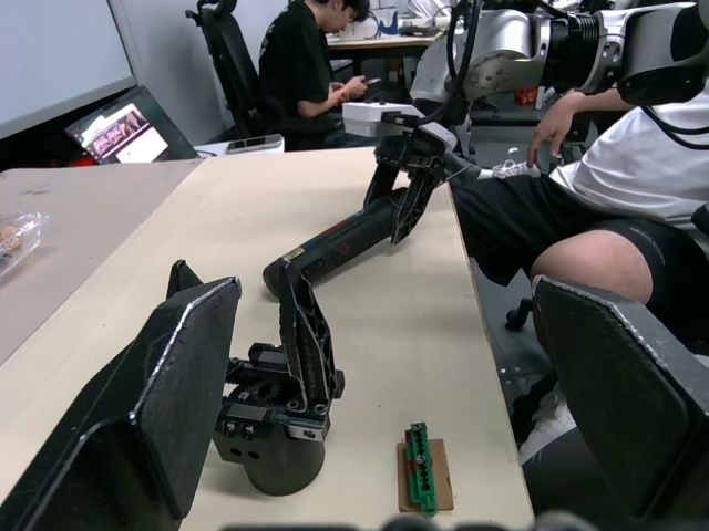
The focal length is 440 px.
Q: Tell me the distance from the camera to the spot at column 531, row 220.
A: around 95.4 centimeters
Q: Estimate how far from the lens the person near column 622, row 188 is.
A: around 84.1 centimeters
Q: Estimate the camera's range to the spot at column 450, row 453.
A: around 25.0 centimeters
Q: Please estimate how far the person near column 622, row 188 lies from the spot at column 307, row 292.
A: around 85.5 centimeters
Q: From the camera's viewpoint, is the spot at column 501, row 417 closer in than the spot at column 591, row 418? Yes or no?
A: no
